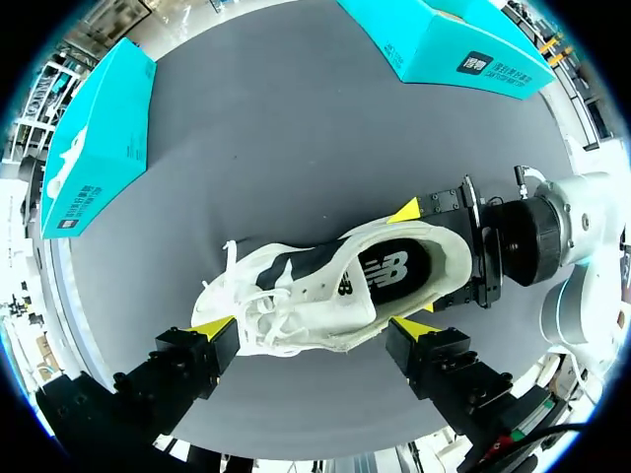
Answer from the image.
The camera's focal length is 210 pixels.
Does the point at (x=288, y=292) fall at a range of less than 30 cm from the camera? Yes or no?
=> yes
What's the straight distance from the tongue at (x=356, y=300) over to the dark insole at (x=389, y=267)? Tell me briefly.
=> Around 7.6 cm, point to point.
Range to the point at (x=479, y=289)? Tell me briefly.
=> About 15.1 cm from the camera.
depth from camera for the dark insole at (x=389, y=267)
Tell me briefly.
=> Depth: 19.6 cm.
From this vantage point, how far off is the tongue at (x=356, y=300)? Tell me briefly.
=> That's 13.7 cm.
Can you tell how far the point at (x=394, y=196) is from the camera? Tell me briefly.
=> 22.6 cm.
